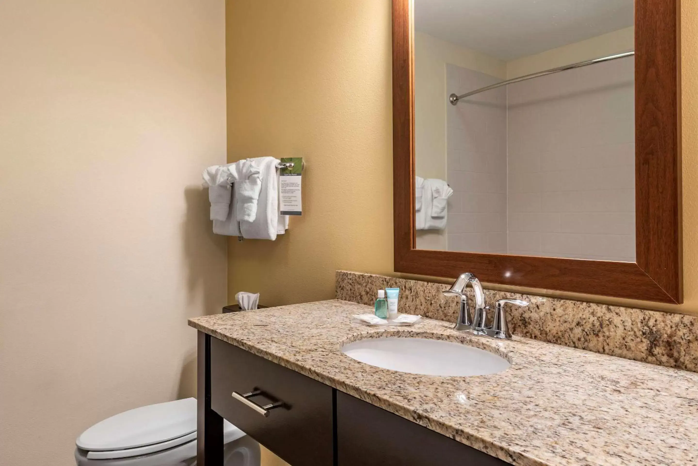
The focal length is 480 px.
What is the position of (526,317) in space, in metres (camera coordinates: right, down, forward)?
(0.41, 0.19, 1.09)

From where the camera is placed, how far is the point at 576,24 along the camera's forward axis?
3.45 ft

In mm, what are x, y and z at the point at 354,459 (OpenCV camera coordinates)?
(9, 374, 784)

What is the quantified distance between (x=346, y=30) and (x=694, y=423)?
57.4 inches

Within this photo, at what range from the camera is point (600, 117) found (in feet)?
3.31

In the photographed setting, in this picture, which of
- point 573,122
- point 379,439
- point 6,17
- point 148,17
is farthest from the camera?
point 148,17

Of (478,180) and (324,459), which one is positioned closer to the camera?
(324,459)

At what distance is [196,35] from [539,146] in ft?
5.53

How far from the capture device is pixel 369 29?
154 cm

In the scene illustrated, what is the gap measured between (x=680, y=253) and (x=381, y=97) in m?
0.93

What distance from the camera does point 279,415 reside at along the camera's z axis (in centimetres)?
96

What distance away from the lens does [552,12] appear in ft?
3.57

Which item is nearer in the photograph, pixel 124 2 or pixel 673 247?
pixel 673 247

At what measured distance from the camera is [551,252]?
3.57ft

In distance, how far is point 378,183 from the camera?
152 cm

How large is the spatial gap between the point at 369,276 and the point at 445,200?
1.16ft

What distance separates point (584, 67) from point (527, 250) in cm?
42

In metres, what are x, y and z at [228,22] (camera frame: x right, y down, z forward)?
(-0.56, -0.99, 2.23)

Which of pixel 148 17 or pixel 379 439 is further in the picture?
pixel 148 17

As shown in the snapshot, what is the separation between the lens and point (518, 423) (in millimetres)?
618

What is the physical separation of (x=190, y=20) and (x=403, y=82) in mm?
1236

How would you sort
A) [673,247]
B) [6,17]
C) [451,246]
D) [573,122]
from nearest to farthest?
[673,247] → [573,122] → [451,246] → [6,17]

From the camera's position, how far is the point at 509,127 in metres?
1.18
